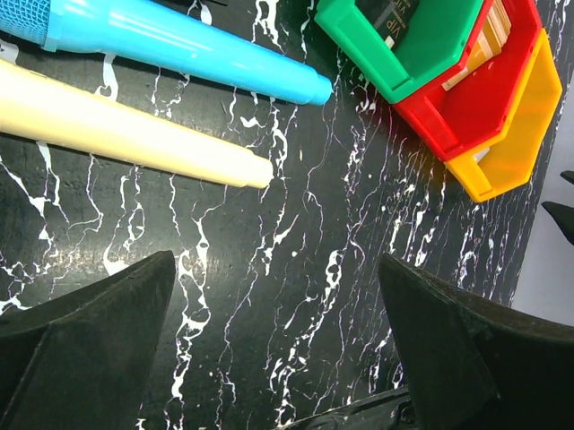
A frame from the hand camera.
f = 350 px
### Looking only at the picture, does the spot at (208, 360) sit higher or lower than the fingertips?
lower

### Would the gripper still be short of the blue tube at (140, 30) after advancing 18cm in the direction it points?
no

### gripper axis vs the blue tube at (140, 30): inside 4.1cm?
no

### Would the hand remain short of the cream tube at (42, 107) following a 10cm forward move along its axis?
no

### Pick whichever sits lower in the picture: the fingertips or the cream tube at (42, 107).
the fingertips

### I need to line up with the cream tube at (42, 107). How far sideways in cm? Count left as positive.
11.9

